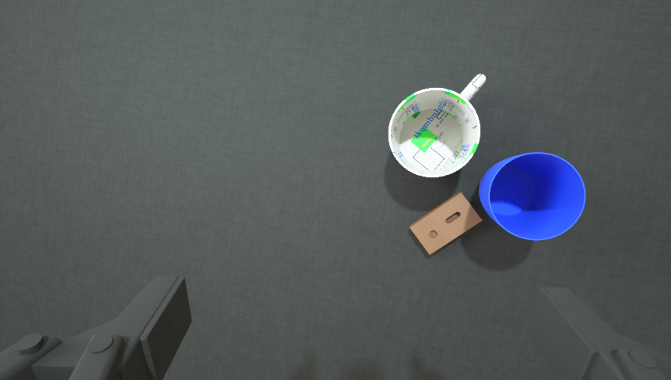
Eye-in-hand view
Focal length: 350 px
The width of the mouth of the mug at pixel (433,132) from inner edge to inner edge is 7.9 centimeters.
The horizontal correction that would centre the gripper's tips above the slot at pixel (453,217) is 5.4 centimeters.
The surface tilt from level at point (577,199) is 89°.
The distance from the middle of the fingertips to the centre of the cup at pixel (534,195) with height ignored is 11.2 centimeters.
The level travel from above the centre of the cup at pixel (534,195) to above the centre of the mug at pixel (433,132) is 10.0 centimeters.
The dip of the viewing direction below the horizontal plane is 76°.
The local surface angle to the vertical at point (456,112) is 5°.
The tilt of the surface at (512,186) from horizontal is 0°.
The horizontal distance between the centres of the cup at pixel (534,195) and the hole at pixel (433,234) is 9.3 centimeters.
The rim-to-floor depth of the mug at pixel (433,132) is 7.8 centimeters.
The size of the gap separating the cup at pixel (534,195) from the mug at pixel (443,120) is 2.2 centimeters.
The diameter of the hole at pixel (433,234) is 0.9 centimeters.
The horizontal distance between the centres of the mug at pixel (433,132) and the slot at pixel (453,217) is 9.0 centimeters.
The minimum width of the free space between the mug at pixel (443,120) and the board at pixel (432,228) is 2.9 centimeters.
